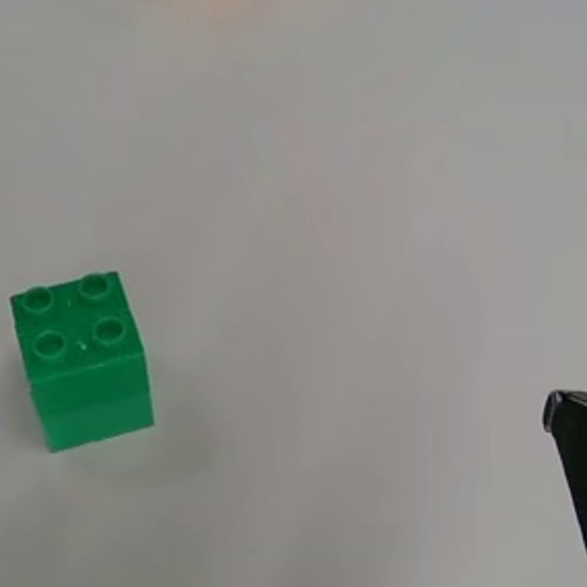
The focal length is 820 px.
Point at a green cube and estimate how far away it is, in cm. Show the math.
Pixel: (83, 349)
Endpoints: (28, 373), (140, 345)
Apparent size = √((140 − 28)² + (373 − 345)²) = 115 px
True size ≈ 2.7 cm
Distance from the camera = focal length × true size ÷ apparent size = 820 × 2.7 ÷ 115 = 19.3 cm
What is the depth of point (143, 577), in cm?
20.3
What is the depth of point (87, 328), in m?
0.197
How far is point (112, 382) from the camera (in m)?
0.200
